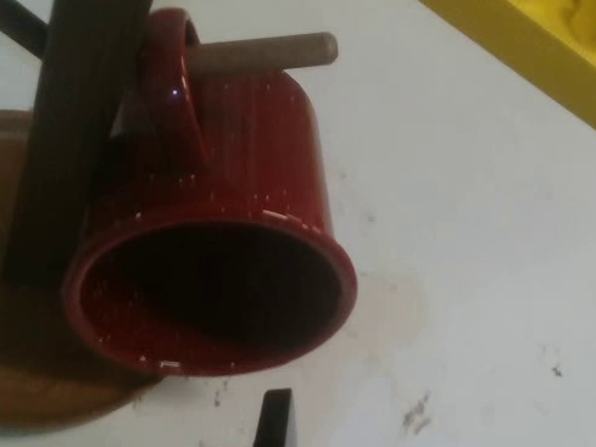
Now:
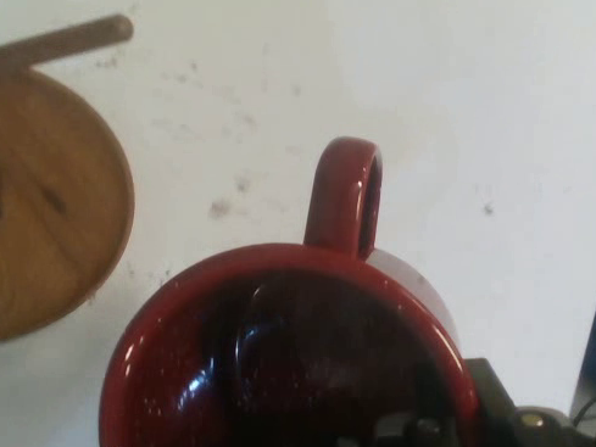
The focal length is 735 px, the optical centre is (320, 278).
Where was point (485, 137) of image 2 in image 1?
[550, 302]
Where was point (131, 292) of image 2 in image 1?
[182, 400]
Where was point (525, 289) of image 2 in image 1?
out of view
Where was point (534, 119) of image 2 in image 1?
[594, 295]
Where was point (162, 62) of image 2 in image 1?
hidden
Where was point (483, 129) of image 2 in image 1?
[547, 294]
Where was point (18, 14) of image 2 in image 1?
hidden
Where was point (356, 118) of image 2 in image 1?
[427, 260]
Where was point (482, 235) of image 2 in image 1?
[553, 400]
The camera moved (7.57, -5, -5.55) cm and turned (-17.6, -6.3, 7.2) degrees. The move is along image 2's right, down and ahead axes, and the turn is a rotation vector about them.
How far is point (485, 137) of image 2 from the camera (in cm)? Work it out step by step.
Match in image 1: (550, 302)
Lens distortion: small
With the camera's turn undone = (550, 302) rotated by (17.6, 6.3, -7.2) degrees = (642, 29)
Shift in x = 642 - 485 = 157 px
Pixels from centre = 642 - 320 = 322 px
Depth = (focal length * move right - pixels from centre * move ahead) / shift = (735 * 7.57 - 322 * (-5.55)) / 157 = (5563.95 - (-1787.1)) / 157 = 7351.05 / 157 = 46.8 cm
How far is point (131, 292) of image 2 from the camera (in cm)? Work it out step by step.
Match in image 1: (182, 400)
Lens distortion: small
With the camera's turn undone = (182, 400) rotated by (17.6, 6.3, -7.2) degrees = (267, 184)
Shift in x = 267 - 131 = 136 px
Pixels from centre = 267 - 320 = -53 px
Depth = (focal length * move right - pixels from centre * move ahead) / shift = (735 * 7.57 - (-53) * (-5.55)) / 136 = (5563.95 - 294.15) / 136 = 5269.8 / 136 = 38.7 cm
